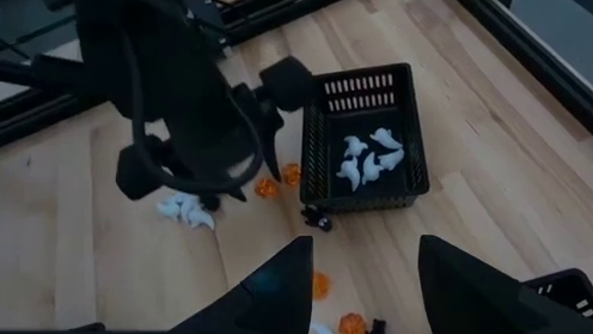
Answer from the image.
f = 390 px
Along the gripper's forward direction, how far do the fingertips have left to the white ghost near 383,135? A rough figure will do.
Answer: 0.31 m forward.
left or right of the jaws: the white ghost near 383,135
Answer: Hmm, right.
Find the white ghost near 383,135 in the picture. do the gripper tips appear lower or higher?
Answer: In the picture, the gripper tips appear lower than the white ghost near 383,135.
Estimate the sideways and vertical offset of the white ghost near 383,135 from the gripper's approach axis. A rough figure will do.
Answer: You'd move 0.04 m right and 0.04 m down.
